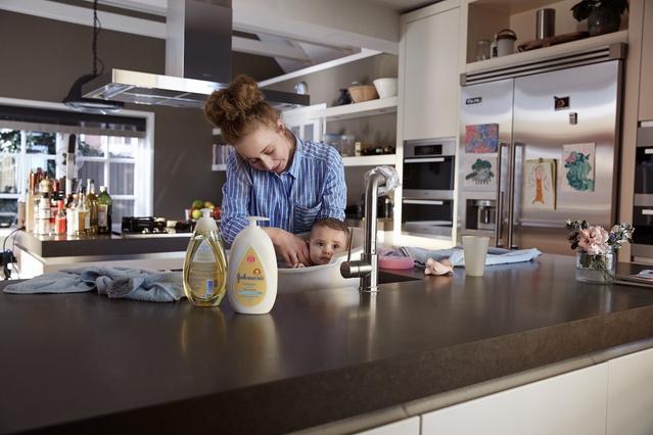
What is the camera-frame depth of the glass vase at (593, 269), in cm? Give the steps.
Opposite edges: (575, 267), (615, 267)
Real size across the view: about 11.5 cm
Size in the image = 615 - 575 = 40 px
Focal length: about 610 px
Distance from the camera = focal length * real size / size in the image = 610 * 11.5 / 40 = 175.4 cm
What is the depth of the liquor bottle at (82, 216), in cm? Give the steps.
Opposite edges: (80, 191), (82, 235)
Real size across the view: about 26.9 cm
Size in the image = sqrt((82 - 80)^2 + (235 - 191)^2) = 44 px
Distance from the camera = focal length * real size / size in the image = 610 * 26.9 / 44 = 372.9 cm
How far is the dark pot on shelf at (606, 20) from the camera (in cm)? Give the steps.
Opposite edges: (587, 21), (621, 21)
Real size across the view: about 20.1 cm
Size in the image = 621 - 587 = 34 px
Distance from the camera = focal length * real size / size in the image = 610 * 20.1 / 34 = 360.6 cm
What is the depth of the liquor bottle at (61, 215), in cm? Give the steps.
Opposite edges: (60, 200), (60, 236)
Real size across the view: about 21.9 cm
Size in the image = 236 - 200 = 36 px
Distance from the camera = focal length * real size / size in the image = 610 * 21.9 / 36 = 371.1 cm
